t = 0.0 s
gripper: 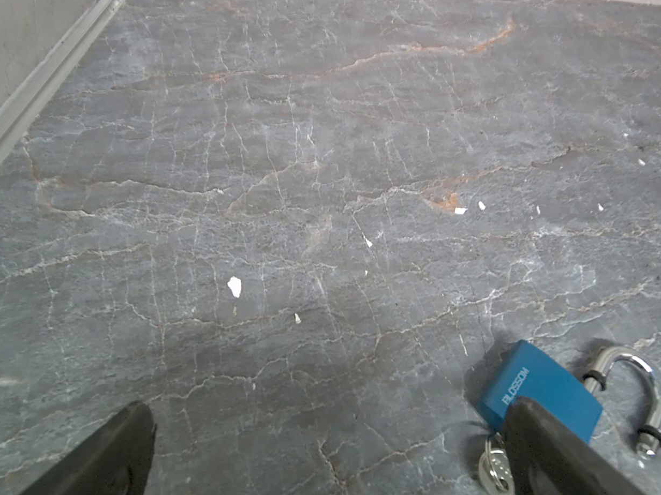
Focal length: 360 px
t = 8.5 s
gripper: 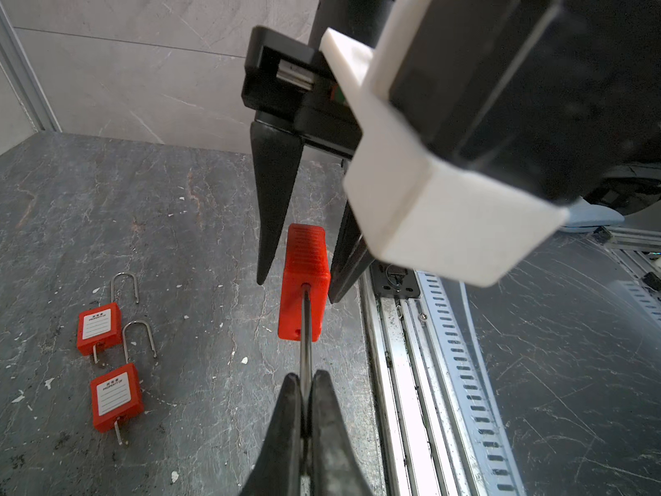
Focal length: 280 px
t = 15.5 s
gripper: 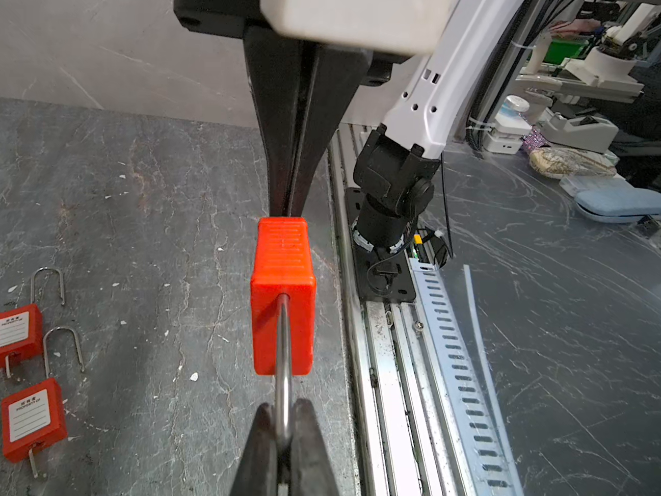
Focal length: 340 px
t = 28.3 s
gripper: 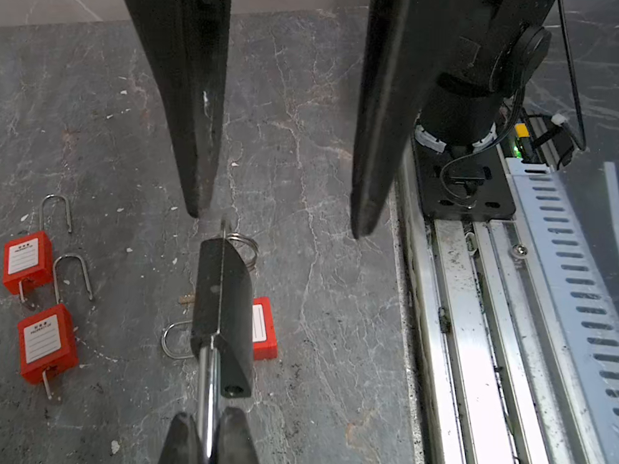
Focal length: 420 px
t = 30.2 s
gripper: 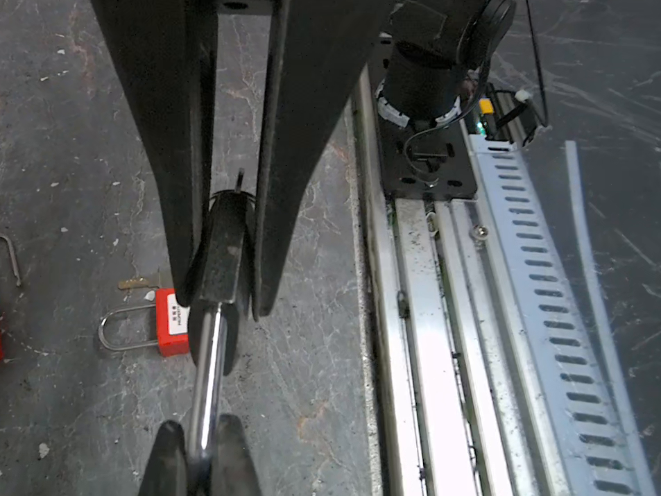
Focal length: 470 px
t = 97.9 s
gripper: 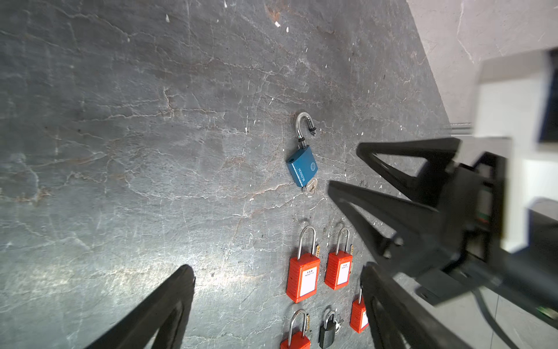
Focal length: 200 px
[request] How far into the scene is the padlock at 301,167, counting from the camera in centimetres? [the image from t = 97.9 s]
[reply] around 23.5 cm
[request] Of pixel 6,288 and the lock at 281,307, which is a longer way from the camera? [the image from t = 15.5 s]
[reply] pixel 6,288
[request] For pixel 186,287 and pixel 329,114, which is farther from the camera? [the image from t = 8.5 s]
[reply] pixel 186,287
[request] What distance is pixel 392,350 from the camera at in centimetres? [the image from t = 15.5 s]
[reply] around 39.3 cm
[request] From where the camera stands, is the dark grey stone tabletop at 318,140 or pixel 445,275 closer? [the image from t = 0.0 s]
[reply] pixel 445,275
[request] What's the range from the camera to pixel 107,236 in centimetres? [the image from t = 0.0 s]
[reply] around 18.5 cm
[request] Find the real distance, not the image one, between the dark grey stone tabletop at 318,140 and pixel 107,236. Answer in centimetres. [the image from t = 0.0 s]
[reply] around 12.8 cm
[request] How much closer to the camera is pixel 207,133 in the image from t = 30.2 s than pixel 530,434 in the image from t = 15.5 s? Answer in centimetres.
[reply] 26.4 cm
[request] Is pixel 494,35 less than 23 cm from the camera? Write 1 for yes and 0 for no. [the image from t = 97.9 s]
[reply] 0
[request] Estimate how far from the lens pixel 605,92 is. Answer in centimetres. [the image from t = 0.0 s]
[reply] around 26.9 cm
